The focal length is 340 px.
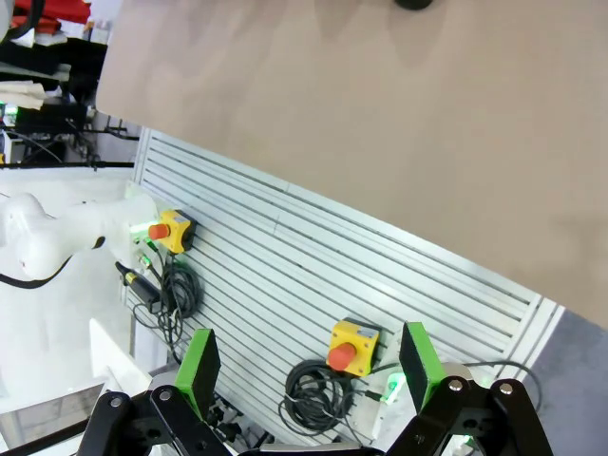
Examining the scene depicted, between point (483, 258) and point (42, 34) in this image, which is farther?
point (42, 34)

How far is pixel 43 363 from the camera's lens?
1.216 metres

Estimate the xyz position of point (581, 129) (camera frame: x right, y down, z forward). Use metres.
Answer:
(0.308, -0.117, 0.277)

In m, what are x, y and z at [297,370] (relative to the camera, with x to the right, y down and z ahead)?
(-0.010, 0.269, 0.654)

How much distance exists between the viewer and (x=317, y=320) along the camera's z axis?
649 millimetres

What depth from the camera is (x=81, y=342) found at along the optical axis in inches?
54.65

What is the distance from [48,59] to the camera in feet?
4.058

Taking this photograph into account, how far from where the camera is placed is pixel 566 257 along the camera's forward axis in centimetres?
30.6

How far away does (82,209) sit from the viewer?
695 mm

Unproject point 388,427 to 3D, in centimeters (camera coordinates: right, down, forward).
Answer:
(15.1, 33.9, 53.3)

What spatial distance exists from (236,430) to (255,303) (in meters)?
0.373

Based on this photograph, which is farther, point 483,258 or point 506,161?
point 483,258

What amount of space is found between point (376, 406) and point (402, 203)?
39.6 cm

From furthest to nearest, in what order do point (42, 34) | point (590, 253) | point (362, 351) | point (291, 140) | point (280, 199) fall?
1. point (42, 34)
2. point (280, 199)
3. point (362, 351)
4. point (291, 140)
5. point (590, 253)

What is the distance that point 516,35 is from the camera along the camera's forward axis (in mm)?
297

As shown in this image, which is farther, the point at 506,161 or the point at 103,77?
the point at 103,77

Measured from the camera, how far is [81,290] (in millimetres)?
1323

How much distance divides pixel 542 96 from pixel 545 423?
1.404m

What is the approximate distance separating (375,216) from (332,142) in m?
0.112

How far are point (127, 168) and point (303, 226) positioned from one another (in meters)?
0.810

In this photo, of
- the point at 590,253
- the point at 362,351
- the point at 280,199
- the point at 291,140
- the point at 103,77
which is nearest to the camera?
the point at 590,253

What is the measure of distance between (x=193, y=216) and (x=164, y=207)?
0.111 m

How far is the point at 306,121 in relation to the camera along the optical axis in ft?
1.494
